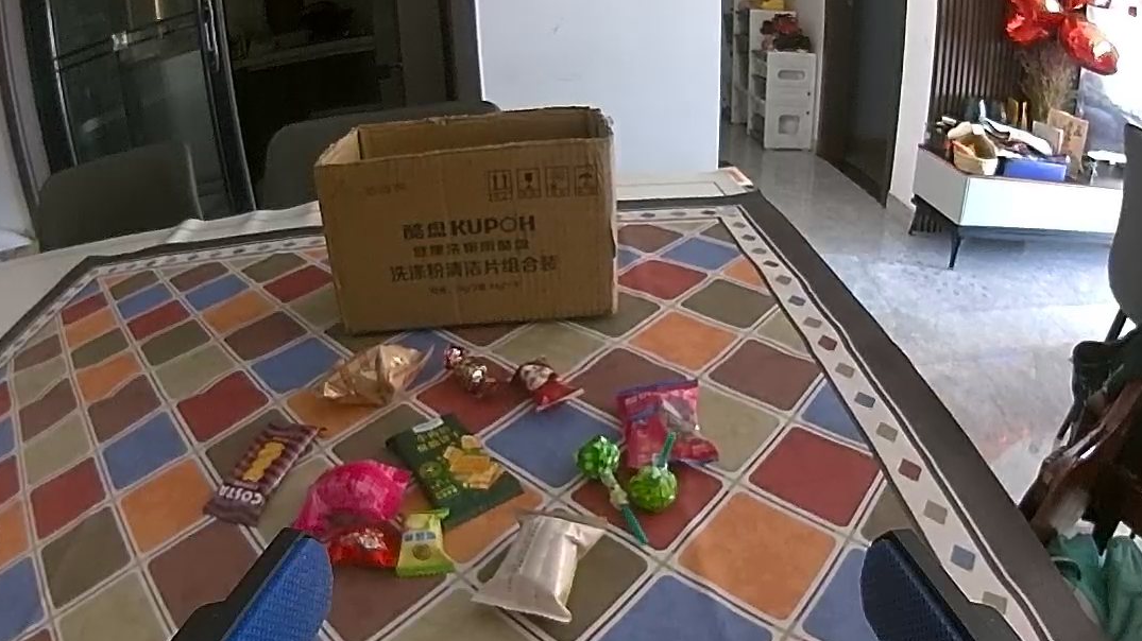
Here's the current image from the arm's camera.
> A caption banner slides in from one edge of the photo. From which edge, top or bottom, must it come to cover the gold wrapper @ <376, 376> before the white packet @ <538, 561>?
Top
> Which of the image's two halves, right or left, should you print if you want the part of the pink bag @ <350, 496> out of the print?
Right
